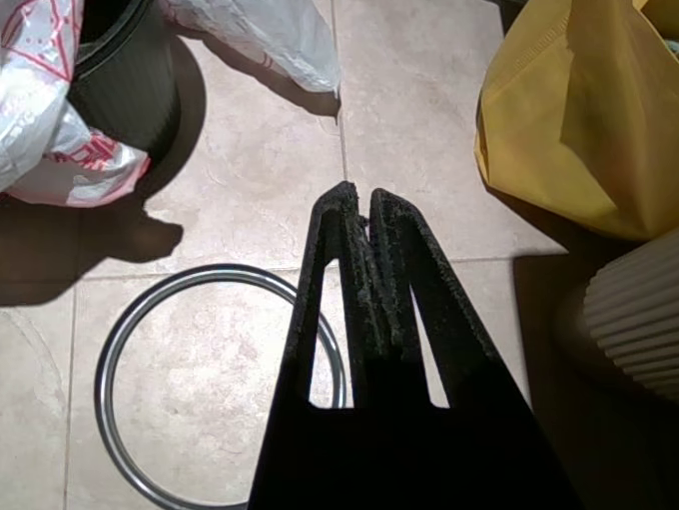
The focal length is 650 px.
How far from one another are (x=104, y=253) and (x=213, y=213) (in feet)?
0.416

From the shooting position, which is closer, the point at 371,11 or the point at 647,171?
the point at 647,171

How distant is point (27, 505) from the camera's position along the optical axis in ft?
2.055

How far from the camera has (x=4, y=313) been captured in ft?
2.218

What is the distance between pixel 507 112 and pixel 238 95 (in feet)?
1.025

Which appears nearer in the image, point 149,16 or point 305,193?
point 149,16

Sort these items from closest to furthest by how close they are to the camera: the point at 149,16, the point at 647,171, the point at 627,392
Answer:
1. the point at 149,16
2. the point at 647,171
3. the point at 627,392

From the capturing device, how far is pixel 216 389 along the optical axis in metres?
0.669

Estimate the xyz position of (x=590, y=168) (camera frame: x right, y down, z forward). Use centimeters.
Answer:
(24.5, -8.5, 63.8)

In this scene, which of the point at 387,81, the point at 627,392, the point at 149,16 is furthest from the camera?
the point at 387,81

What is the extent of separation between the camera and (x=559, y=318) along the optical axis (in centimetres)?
70.0

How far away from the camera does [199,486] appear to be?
640 millimetres

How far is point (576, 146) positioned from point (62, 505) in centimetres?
61.7

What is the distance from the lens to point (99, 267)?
0.696 m

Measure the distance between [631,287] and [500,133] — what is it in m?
0.231

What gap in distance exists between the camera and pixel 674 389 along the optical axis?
57.1 cm

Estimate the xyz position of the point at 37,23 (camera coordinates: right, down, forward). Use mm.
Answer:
(-201, -154, 414)

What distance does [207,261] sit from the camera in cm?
70.5

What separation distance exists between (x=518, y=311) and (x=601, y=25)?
307 millimetres

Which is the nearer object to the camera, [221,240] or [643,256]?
[643,256]

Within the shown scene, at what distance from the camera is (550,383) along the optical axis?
69.5 centimetres

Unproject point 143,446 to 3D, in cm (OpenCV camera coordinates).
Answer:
(-19.9, 19.3, 64.7)

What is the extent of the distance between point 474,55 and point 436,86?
0.070 metres
